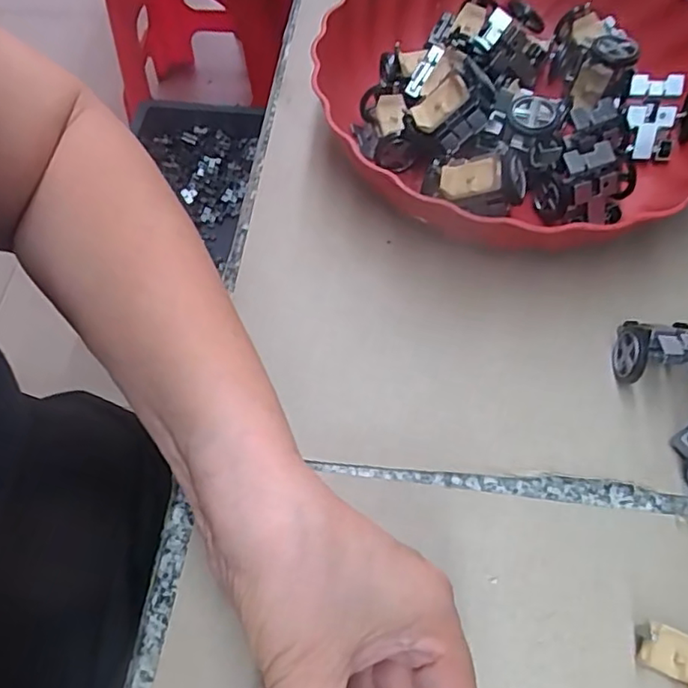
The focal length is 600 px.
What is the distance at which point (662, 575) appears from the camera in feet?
0.837

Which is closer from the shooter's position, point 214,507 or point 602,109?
point 214,507

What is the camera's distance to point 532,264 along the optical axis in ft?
1.088

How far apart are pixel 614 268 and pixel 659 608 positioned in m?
0.177

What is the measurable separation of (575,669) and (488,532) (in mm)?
61

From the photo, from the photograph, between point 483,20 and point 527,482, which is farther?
point 483,20

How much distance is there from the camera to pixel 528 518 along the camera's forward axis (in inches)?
10.55

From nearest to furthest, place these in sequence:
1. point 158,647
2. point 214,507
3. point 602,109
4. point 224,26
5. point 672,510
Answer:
1. point 214,507
2. point 158,647
3. point 672,510
4. point 602,109
5. point 224,26

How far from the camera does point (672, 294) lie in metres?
0.338

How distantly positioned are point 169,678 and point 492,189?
273 mm

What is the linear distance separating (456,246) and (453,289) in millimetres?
27

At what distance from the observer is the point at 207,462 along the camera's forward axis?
205 mm

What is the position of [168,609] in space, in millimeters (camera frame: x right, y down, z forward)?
(-74, 112, 246)

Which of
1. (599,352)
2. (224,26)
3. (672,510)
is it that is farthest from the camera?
(224,26)

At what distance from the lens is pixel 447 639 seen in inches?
7.72

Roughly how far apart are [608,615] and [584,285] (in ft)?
0.550

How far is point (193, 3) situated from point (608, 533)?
5.761 ft

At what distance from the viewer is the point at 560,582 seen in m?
0.253

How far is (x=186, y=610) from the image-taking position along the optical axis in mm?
245

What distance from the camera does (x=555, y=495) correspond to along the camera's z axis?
27.4 centimetres

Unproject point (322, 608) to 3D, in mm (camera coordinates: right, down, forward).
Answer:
(-7, 81, 180)

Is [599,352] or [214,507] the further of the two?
[599,352]

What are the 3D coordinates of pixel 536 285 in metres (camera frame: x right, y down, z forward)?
(0.105, -0.032, 0.328)
